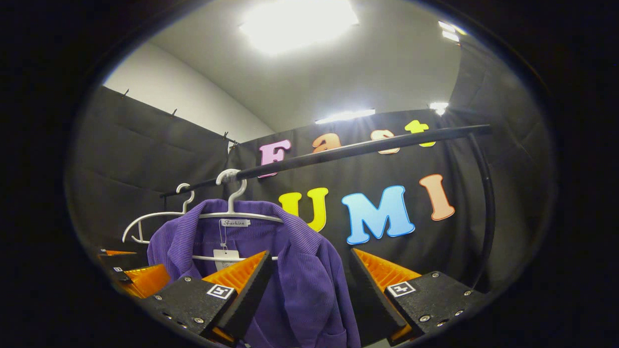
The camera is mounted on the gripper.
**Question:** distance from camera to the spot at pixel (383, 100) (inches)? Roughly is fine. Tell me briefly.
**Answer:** It's roughly 92 inches from the lens.

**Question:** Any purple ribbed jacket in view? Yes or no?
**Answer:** Yes.

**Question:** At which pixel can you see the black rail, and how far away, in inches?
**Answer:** (359, 148), 8 inches

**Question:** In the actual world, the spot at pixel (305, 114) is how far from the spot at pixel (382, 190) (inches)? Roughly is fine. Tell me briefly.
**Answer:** Approximately 98 inches.

